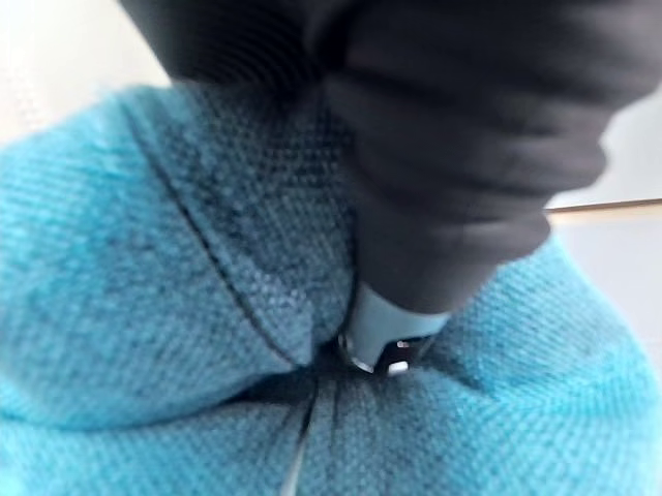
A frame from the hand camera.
How far back from the lens is point [34, 199] in millimeters?

61

So how far away from us is point [533, 447] in this picture in millimeters?

70

what is distance of point [543, 476] to the camera
Report lengths in millimeters.

69

